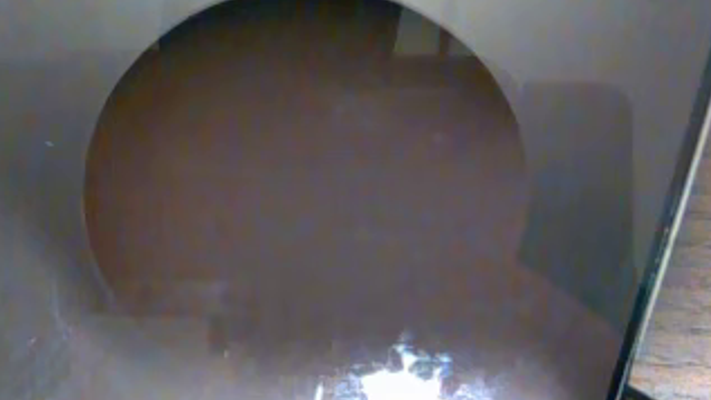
camera to the surface at 582,131 distance pls
A) 0.151 meters B) 0.082 meters
B
How far does the camera sit from the surface at 37,156?
A) 0.132 meters B) 0.074 meters
B
Give me the range from the camera to the surface at 301,73.
A) 0.104 meters B) 0.074 meters
B
I'd like the distance from the camera to the surface at 427,64.
A) 0.076 meters B) 0.123 meters C) 0.046 meters D) 0.028 meters
A
How far into the scene is the surface at 371,396, counting from the camera?
A) 0.063 meters B) 0.091 meters
B
Along the viewing direction, how far away is the surface at 66,140?
A) 0.142 meters B) 0.038 meters C) 0.073 meters D) 0.020 meters
C
How far from the surface at 427,64 is the surface at 66,140?
A) 0.114 meters B) 0.038 meters C) 0.066 meters D) 0.196 meters
B
